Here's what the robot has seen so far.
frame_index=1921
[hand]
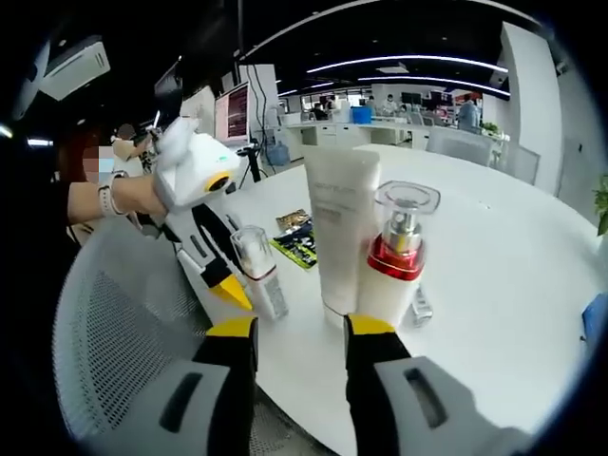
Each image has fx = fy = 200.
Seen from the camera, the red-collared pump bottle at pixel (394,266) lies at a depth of 109 millimetres.
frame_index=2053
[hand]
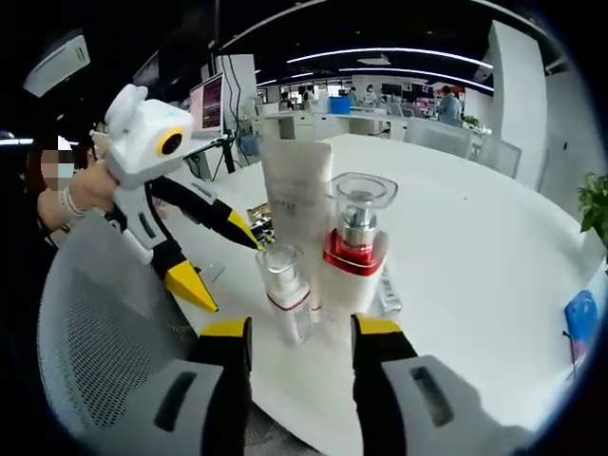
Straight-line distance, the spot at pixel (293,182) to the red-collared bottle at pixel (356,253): 59 millimetres.
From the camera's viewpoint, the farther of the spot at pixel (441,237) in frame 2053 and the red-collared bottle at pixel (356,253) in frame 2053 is the spot at pixel (441,237) in frame 2053.
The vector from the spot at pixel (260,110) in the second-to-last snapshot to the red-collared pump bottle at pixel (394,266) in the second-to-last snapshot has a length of 4359 millimetres.
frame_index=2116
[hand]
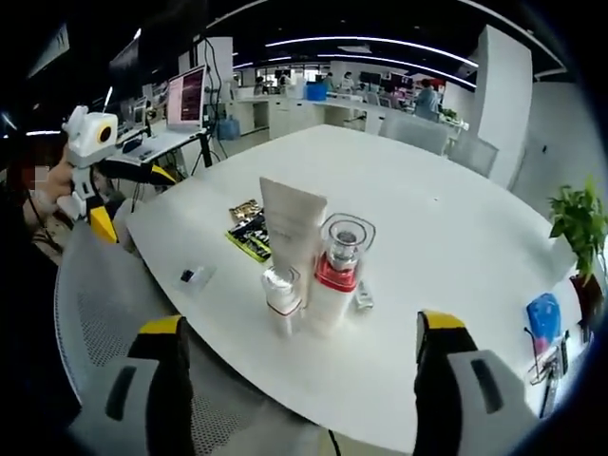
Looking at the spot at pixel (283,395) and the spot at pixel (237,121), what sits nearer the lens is the spot at pixel (283,395).
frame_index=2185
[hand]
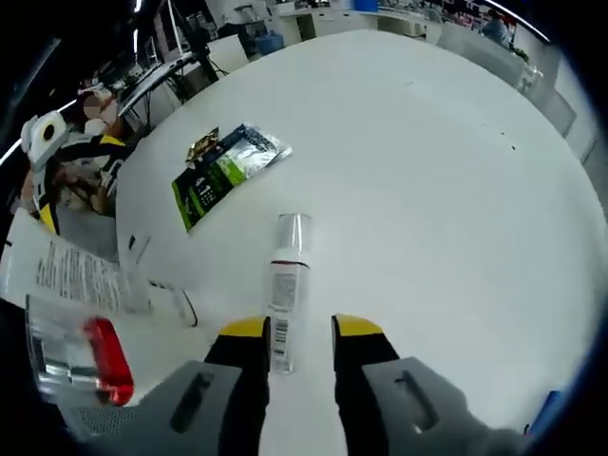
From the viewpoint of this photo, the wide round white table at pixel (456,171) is 173 millimetres away.
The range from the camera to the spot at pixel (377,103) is 243 millimetres.
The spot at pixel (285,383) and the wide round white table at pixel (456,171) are 274 millimetres apart.
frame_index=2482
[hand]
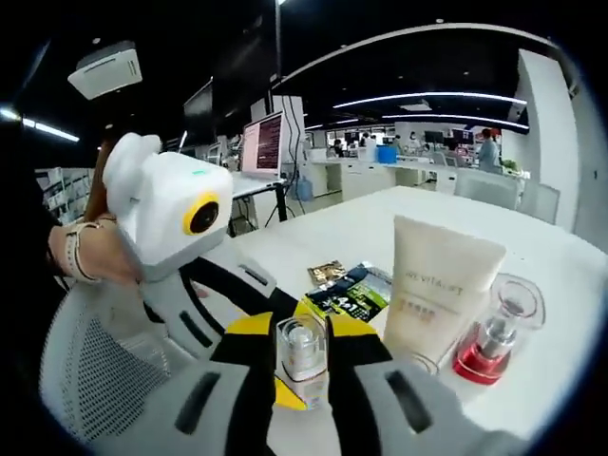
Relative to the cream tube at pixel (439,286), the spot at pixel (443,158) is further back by 2526 millimetres.
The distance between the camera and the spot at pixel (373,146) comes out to 2663 millimetres.
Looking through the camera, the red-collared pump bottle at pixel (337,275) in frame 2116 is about 153 millimetres away.
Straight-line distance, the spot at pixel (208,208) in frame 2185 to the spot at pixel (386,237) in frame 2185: 192 millimetres.
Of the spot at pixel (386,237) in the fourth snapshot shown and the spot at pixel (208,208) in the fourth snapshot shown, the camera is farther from the spot at pixel (208,208) in the fourth snapshot shown.
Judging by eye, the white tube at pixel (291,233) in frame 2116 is 163 millimetres from the camera.
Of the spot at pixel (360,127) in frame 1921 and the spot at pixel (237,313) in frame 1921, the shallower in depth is the spot at pixel (237,313) in frame 1921.
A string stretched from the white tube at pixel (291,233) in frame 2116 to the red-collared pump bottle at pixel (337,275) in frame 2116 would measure 51 millimetres.
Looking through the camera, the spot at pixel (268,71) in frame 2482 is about 413 millimetres away.
